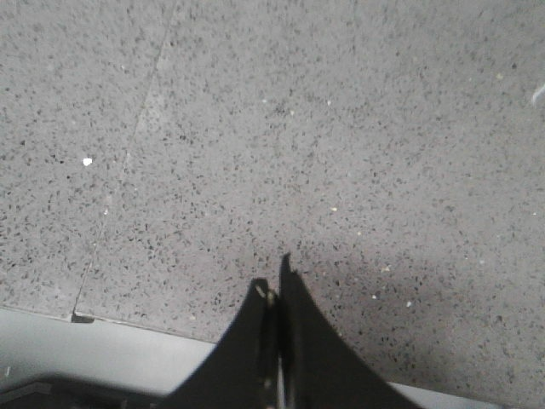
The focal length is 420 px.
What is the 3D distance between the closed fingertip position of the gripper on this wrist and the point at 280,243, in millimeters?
127

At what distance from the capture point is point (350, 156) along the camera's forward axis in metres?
0.264

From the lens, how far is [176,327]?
0.737 feet

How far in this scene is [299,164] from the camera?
0.259 meters

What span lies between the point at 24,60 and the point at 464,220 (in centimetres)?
28.9

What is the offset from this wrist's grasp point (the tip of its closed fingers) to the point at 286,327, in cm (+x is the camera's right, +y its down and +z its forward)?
(0.1, -0.4, -2.7)

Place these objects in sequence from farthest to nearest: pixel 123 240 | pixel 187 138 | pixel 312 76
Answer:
1. pixel 312 76
2. pixel 187 138
3. pixel 123 240

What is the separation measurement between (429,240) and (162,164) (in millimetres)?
166

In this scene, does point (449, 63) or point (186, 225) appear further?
point (449, 63)

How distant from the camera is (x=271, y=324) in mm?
91

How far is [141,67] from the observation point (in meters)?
0.269

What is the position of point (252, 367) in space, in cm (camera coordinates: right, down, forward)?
(-0.3, 3.0, 7.2)

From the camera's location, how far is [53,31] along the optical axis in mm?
271

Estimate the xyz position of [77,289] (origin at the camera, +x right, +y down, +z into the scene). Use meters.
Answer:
(-0.103, 0.051, 0.226)

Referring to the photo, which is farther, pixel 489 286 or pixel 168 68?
pixel 168 68

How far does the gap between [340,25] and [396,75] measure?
52 mm

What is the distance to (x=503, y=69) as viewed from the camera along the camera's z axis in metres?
0.294

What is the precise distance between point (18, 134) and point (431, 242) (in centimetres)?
25.3

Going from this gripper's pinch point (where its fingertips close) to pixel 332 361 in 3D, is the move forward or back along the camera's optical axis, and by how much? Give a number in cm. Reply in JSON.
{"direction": "back", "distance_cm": 4.3}

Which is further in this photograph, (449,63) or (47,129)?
(449,63)

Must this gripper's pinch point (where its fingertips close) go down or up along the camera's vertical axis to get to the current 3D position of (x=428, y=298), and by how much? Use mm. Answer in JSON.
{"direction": "down", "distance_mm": 27}

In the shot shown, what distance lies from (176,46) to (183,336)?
0.593 feet

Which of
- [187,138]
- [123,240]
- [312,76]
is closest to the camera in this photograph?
[123,240]

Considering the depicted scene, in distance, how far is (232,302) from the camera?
23.1 cm

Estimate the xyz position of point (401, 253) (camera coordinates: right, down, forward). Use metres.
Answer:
(0.077, 0.035, 0.248)

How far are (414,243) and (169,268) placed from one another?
0.143m

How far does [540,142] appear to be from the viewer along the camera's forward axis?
0.279 meters
